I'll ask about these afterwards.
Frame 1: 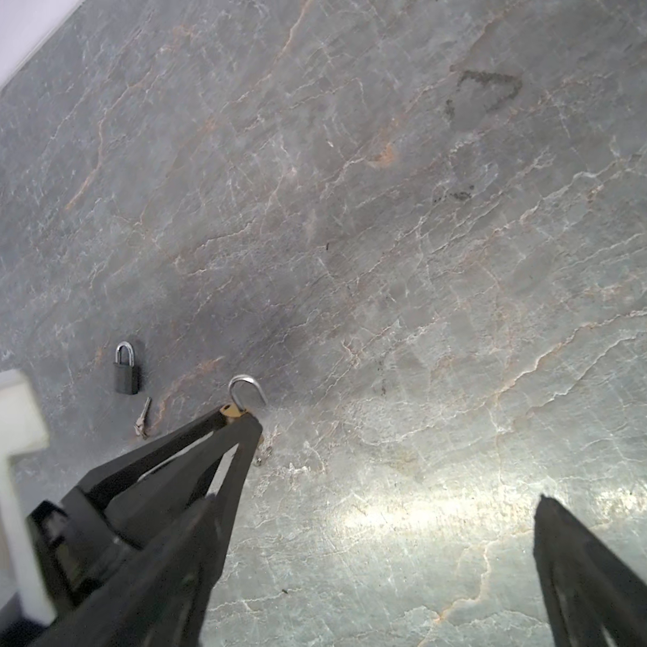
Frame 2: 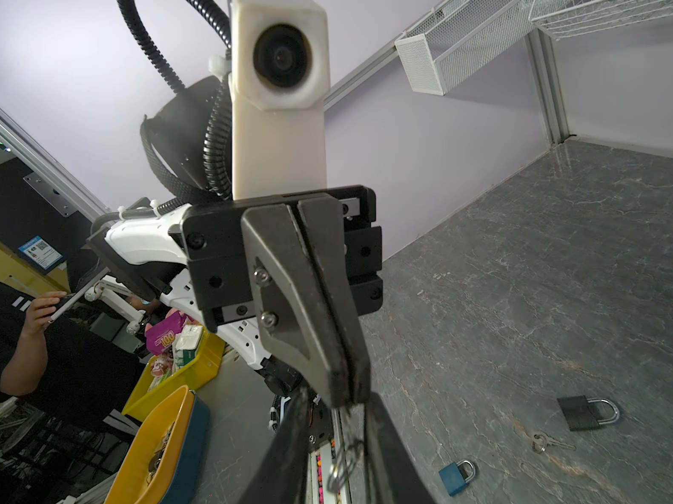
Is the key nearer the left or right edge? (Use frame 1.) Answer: left
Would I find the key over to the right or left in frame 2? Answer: right
